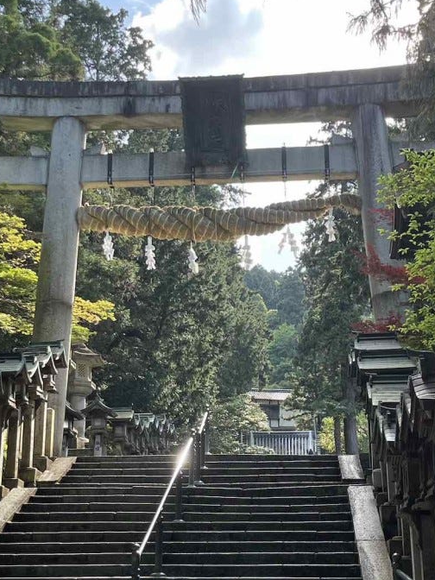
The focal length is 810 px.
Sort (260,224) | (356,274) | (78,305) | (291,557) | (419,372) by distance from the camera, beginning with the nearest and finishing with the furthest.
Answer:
(419,372), (291,557), (260,224), (78,305), (356,274)

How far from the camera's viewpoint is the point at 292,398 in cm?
2937

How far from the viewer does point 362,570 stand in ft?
28.4

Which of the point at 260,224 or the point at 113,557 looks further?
the point at 260,224

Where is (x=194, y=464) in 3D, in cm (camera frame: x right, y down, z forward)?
(-33, 253, 1160)

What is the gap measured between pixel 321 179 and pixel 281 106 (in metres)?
1.57

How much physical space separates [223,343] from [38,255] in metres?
12.9

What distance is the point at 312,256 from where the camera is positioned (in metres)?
26.1

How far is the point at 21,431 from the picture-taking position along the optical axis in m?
12.3

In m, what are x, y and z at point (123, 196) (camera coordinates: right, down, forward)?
(-3.19, -3.19, 27.55)

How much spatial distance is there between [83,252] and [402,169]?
1399cm

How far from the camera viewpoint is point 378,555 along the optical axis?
8.93 meters

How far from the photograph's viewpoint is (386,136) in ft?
49.2

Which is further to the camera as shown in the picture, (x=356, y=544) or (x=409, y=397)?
(x=356, y=544)

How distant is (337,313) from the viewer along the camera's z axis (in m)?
25.5

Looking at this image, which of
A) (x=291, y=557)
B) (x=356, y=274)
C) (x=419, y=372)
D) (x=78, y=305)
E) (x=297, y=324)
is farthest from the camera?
(x=297, y=324)

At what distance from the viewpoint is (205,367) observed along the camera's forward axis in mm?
28711

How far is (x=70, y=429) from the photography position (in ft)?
58.1

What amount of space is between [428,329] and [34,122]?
9993mm

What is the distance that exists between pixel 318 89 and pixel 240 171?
7.03ft

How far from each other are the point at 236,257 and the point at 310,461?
24.3m

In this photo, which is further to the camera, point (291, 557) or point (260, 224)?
point (260, 224)

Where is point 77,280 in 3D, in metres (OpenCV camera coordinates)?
(-3.92, -0.28, 22.50)
